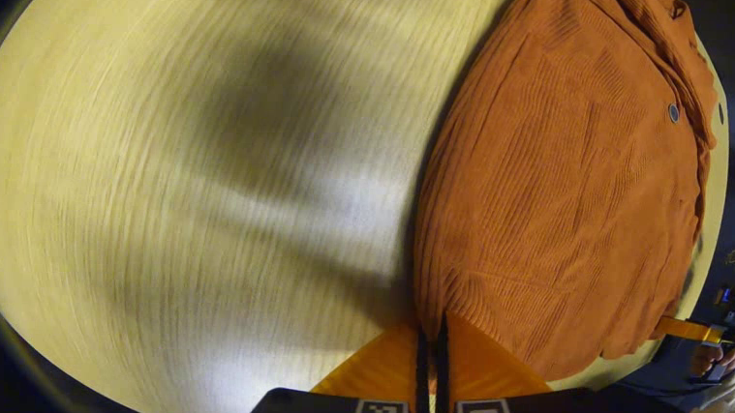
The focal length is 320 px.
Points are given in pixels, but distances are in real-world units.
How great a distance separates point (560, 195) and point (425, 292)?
100 mm

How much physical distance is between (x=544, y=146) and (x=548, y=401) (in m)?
0.141

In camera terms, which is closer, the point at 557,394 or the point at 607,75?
the point at 557,394

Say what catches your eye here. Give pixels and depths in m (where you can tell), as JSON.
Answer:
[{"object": "rust garment", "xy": [564, 158], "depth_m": 0.148}, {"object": "desk", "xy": [205, 158]}]

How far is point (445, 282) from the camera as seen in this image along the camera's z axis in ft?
0.443

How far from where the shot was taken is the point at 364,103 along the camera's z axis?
0.116 metres

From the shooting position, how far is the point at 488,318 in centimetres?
15.2

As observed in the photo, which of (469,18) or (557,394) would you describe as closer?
(557,394)

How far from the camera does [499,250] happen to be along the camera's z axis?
148 mm

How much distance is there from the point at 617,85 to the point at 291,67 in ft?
0.711

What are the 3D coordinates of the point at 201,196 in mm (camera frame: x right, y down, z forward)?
(-63, -3, 106)

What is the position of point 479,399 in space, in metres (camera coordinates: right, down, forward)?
(0.027, 0.062, 0.066)

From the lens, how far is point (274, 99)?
107 mm

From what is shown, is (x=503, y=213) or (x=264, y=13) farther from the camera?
(x=503, y=213)

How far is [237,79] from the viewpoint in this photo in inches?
3.98

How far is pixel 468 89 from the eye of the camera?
123 mm

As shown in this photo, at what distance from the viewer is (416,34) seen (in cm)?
11.6

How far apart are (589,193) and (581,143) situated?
0.127 ft
